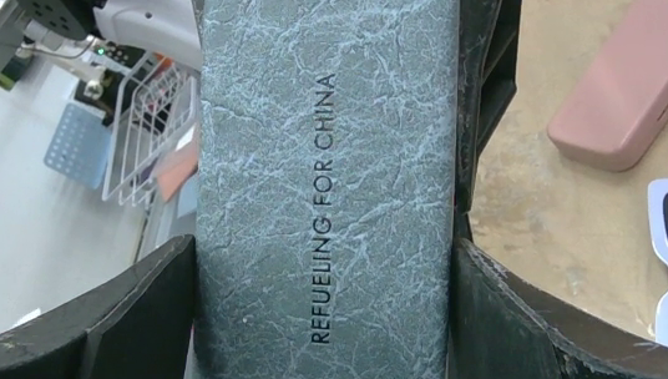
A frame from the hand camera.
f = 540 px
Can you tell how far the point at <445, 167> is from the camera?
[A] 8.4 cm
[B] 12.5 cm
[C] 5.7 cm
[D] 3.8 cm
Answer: [B] 12.5 cm
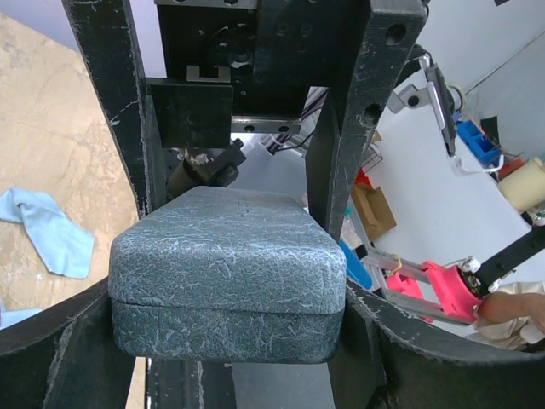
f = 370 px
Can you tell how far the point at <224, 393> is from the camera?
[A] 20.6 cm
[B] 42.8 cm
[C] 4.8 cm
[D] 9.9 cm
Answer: [B] 42.8 cm
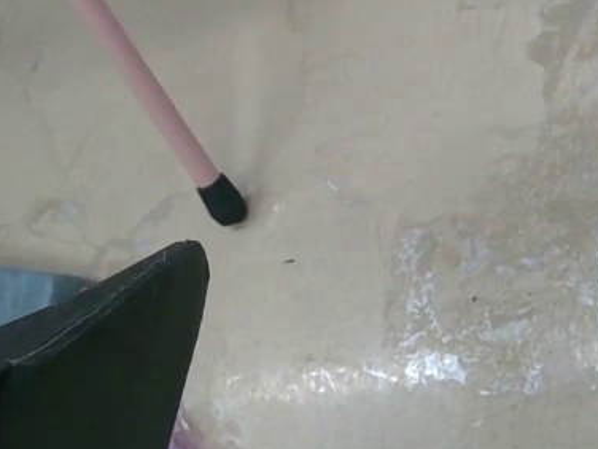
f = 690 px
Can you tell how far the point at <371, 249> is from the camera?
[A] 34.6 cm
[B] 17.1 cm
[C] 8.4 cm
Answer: [A] 34.6 cm
